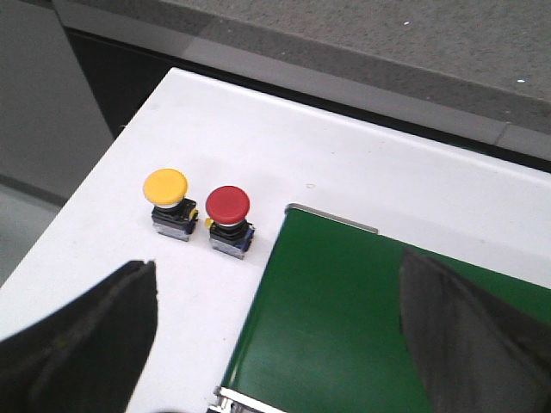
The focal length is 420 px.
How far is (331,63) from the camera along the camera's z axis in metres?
0.47

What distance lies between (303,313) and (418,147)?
0.27m

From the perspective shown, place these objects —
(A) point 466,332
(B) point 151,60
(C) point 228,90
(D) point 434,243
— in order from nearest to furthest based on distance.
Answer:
(A) point 466,332, (D) point 434,243, (C) point 228,90, (B) point 151,60

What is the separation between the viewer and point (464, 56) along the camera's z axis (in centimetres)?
44.6

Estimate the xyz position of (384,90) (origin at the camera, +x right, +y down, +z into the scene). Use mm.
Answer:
(122, -109, 479)

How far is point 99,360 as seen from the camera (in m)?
0.08

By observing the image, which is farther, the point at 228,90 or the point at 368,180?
the point at 228,90

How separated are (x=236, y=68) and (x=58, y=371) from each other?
51.0 centimetres

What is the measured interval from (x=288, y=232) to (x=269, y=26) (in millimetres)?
246

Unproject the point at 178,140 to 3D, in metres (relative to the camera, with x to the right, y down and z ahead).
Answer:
(-0.114, -0.055, 0.496)

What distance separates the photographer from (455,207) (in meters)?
0.45

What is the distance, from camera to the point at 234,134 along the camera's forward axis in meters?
0.50

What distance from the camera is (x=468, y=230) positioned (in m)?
0.43

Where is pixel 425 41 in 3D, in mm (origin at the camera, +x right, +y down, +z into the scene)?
(161, -157, 458)

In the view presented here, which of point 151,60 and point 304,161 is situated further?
point 151,60

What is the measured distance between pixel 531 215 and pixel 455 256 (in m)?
0.10

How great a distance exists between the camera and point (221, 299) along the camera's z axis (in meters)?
0.39

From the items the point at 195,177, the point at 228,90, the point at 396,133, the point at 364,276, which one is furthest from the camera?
the point at 228,90

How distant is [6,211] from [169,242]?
1144mm

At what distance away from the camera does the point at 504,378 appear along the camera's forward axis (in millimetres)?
71

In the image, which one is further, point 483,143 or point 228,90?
point 228,90

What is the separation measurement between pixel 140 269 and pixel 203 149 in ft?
1.30

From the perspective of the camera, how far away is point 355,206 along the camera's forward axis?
1.472 feet
